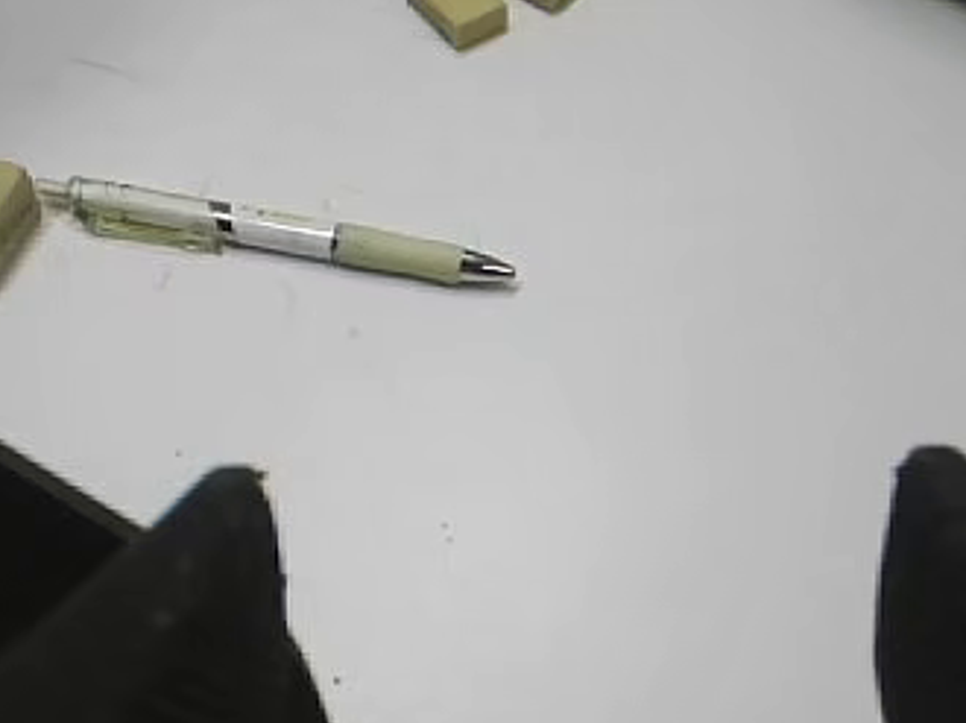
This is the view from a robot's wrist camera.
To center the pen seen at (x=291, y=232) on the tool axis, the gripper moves 0.08 metres to the left and 0.10 metres down.
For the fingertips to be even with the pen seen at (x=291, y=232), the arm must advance 0.30 metres.
